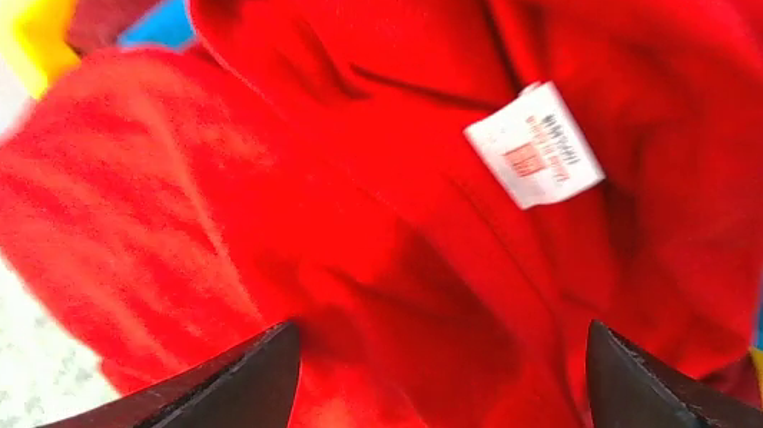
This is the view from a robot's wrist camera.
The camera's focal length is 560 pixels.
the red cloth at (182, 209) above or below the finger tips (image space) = above
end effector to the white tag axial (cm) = 2.2
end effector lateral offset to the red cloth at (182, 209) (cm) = 6.9 left
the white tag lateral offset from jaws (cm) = 2.1 right
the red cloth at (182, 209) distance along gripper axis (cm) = 2.5
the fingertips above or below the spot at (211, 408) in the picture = above
